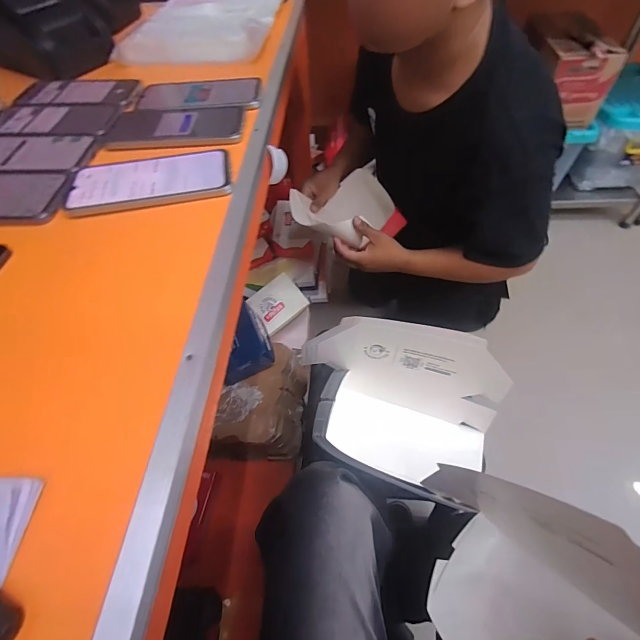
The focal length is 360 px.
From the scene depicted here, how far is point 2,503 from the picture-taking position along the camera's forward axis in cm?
20.4

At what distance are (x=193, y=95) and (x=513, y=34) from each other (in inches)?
17.96

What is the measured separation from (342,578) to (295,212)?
65.6 cm

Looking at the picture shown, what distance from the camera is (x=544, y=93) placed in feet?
1.762

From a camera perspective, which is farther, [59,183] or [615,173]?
[615,173]

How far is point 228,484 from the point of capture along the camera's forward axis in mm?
842

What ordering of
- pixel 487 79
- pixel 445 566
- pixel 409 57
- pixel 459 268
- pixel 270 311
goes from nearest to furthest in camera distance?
pixel 445 566 < pixel 487 79 < pixel 409 57 < pixel 459 268 < pixel 270 311

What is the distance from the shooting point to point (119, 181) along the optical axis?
1.265 ft

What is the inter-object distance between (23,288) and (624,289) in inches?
76.59

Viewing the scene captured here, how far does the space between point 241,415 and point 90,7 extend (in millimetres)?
764

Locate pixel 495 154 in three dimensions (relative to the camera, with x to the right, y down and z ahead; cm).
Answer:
(26.0, -24.5, 54.1)

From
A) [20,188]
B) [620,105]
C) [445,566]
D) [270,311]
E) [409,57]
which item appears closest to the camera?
[20,188]

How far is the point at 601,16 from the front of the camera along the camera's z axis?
4.905ft

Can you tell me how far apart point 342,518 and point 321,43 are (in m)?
1.629

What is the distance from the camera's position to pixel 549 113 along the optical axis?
546mm

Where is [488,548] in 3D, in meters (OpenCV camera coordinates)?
(0.222, 0.302, 0.481)

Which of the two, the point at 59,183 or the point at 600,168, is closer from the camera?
the point at 59,183

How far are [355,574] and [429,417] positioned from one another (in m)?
0.325

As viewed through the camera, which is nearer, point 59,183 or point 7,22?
point 59,183

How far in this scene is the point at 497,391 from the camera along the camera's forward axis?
53.1cm

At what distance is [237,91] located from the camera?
0.506 meters

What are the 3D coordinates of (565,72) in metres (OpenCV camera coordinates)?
(0.748, -0.753, 1.111)

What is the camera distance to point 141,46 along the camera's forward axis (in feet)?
1.953
